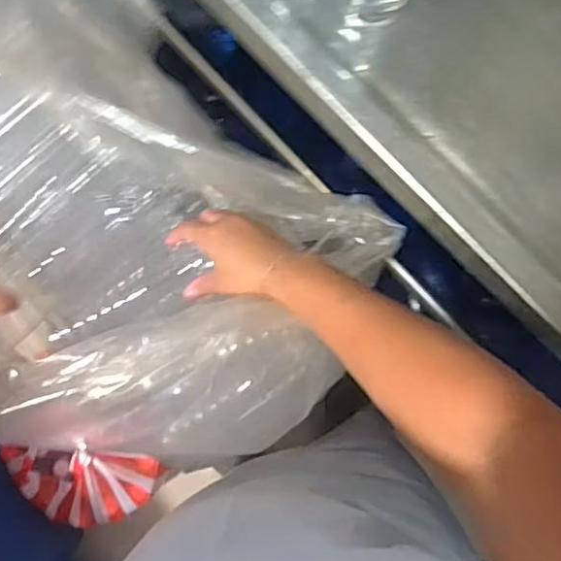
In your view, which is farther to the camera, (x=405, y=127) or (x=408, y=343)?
(x=405, y=127)

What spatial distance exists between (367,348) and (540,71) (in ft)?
0.95

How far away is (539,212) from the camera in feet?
1.77

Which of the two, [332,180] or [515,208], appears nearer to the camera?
[515,208]

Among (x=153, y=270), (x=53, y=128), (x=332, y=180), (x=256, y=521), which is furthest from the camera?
(x=332, y=180)

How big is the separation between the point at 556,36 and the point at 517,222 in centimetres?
16.1

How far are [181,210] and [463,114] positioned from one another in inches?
12.26

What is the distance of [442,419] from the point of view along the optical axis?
393 mm

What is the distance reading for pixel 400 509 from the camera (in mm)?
568

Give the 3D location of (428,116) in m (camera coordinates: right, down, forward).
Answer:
(0.117, -0.137, 0.541)

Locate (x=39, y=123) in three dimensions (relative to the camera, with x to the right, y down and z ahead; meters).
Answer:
(-0.245, -0.158, 0.575)

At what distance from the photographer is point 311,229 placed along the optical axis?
2.017 ft

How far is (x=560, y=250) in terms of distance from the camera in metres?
0.54

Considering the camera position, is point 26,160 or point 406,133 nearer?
point 406,133

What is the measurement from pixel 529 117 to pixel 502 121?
0.072ft

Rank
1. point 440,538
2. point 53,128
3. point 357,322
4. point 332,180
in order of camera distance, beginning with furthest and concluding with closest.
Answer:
point 332,180
point 53,128
point 440,538
point 357,322

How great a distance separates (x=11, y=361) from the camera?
0.59 m

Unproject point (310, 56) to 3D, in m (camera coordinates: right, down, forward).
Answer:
(0.020, -0.189, 0.528)

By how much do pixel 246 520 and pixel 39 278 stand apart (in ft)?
1.34

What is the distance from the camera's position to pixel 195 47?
0.85 m

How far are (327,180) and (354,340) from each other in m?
0.40

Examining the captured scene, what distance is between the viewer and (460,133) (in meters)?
0.54

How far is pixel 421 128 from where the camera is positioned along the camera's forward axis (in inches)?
20.98
